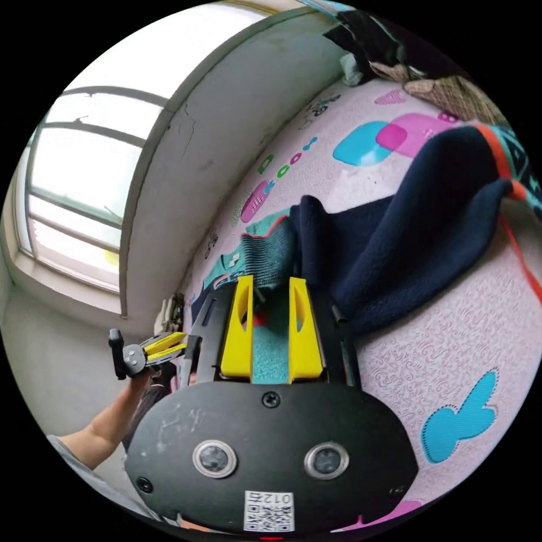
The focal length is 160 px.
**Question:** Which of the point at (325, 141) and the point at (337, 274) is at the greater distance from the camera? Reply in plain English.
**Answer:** The point at (325, 141), it's more distant.

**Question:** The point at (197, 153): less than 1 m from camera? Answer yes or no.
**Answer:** Yes

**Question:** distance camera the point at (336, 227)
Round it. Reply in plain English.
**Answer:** Looks like 0.22 m.

